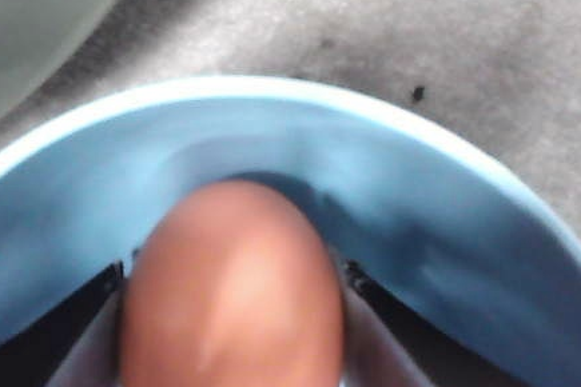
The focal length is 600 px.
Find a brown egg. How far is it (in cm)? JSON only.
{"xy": [231, 322], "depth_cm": 9.6}
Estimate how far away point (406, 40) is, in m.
0.14
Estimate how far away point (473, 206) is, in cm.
9.4
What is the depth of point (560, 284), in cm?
8.9
